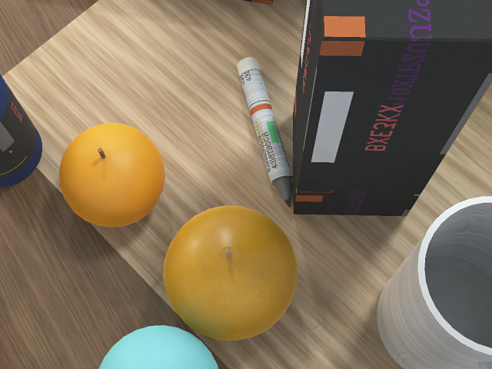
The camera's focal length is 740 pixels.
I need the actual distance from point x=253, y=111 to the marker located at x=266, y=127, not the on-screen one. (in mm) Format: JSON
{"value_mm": 15}
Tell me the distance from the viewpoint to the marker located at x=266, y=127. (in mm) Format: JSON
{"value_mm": 460}
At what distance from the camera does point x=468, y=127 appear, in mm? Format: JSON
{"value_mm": 475}
